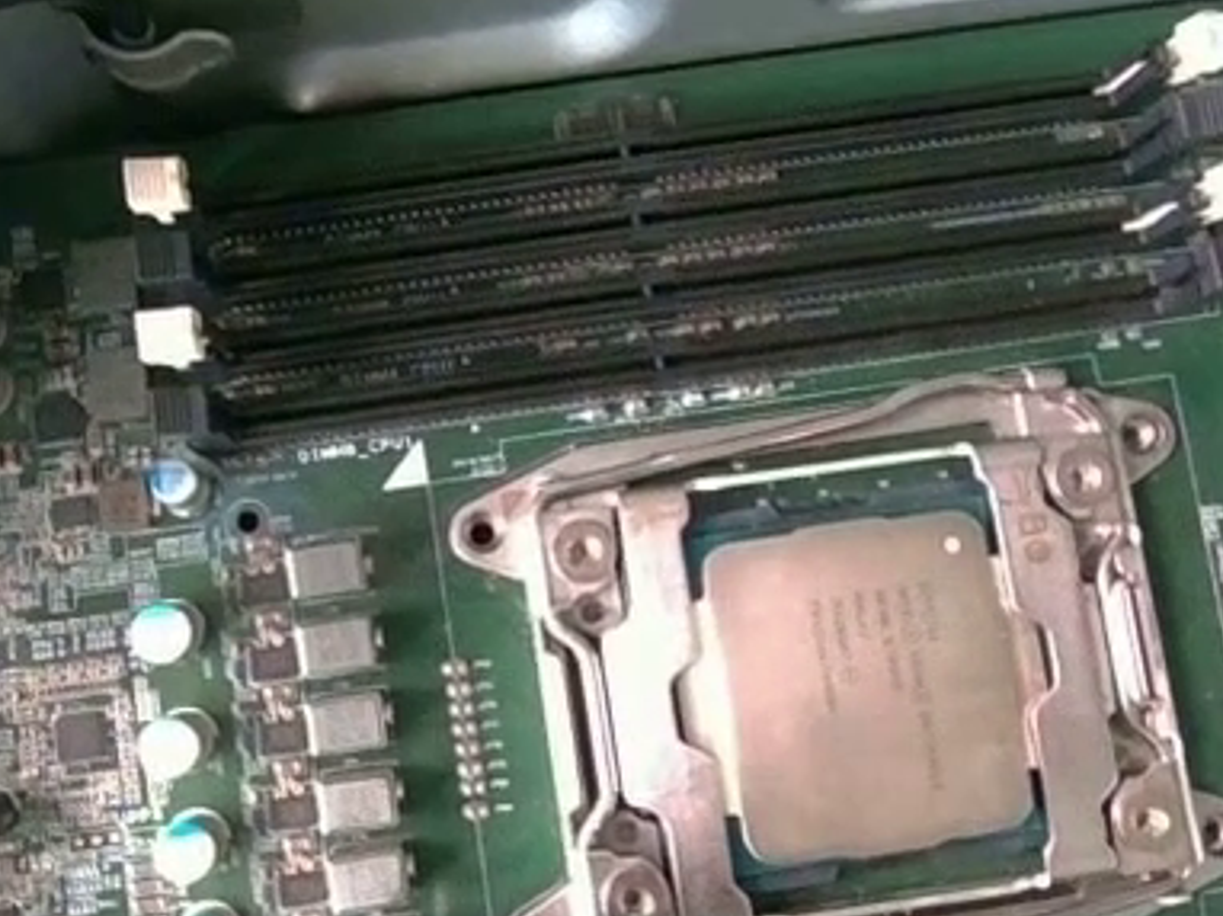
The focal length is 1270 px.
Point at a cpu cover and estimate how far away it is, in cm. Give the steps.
Pixel: (859, 670)
Edges: (556, 746), (1157, 634)
Apparent size = √((1157 - 556)² + (746 - 634)²) = 611 px
Actual size ≈ 8.3 cm
Distance from the camera = focal length × actual size / apparent size = 1270 × 8.3 / 611 = 17.3 cm
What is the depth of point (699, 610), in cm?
16.9
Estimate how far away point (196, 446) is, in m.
0.18
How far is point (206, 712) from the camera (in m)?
0.17
